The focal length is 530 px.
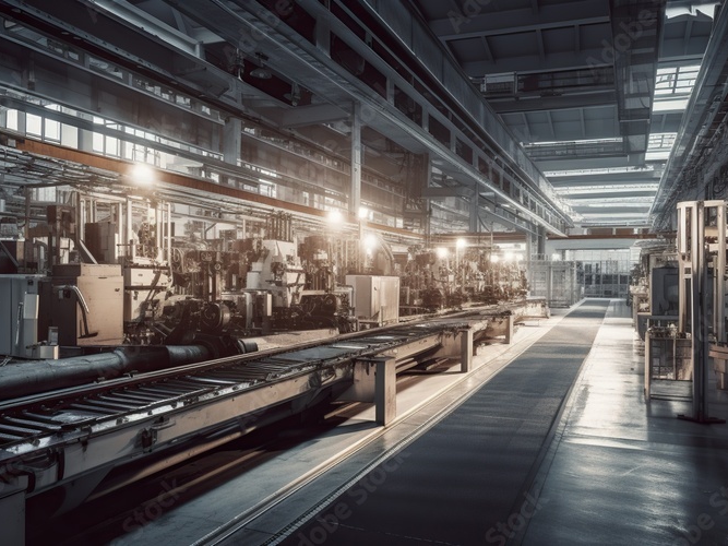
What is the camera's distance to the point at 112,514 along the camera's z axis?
12.9 ft

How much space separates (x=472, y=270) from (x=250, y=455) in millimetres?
13237

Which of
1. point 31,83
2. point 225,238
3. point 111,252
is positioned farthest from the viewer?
point 225,238

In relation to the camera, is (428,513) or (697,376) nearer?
(428,513)

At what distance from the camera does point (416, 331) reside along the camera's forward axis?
29.0 feet

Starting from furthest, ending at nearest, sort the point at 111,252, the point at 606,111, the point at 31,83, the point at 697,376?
the point at 606,111 → the point at 31,83 → the point at 111,252 → the point at 697,376

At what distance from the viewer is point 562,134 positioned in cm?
1751

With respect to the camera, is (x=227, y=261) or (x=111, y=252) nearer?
(x=111, y=252)

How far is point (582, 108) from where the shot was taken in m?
14.9

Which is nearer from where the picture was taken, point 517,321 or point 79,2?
point 79,2

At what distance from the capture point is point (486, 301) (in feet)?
60.5

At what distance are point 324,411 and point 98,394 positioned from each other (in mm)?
2869

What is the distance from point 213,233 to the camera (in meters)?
16.6

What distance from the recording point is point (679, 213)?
5.92 meters

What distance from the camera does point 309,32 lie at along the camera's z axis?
8.13 meters

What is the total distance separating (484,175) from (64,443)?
15.9 metres

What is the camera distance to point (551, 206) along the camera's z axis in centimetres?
2583

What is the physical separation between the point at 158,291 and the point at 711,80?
33.5 feet

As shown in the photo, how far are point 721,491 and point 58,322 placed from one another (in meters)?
7.91

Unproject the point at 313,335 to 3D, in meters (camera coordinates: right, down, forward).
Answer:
(-0.88, 1.13, 9.56)

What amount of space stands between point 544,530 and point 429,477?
1.07 meters

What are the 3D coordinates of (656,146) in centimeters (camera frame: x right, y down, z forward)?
(1024, -441, 1782)

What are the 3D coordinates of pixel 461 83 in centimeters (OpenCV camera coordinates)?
(241, -466, 1286)
